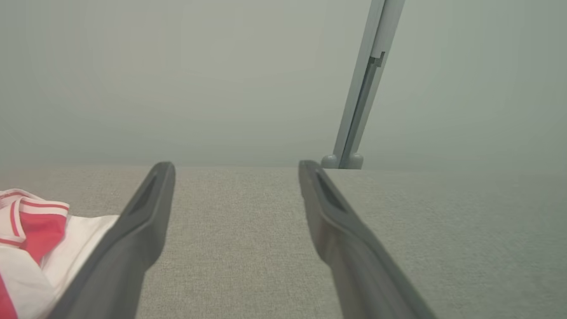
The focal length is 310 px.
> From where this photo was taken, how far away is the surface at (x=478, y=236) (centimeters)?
Approximately 40.1 cm.
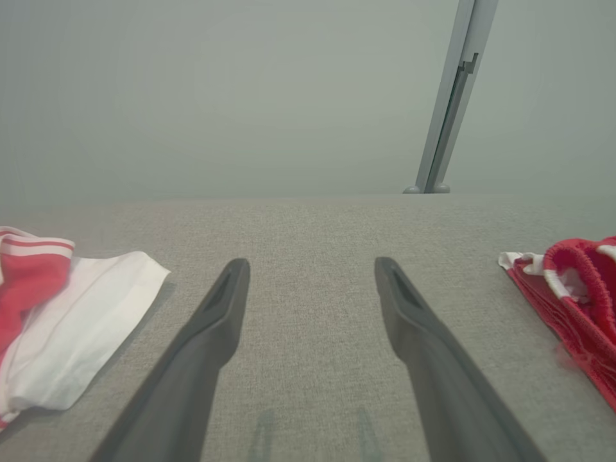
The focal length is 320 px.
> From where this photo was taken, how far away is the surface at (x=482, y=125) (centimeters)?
Approximately 63.0 cm.
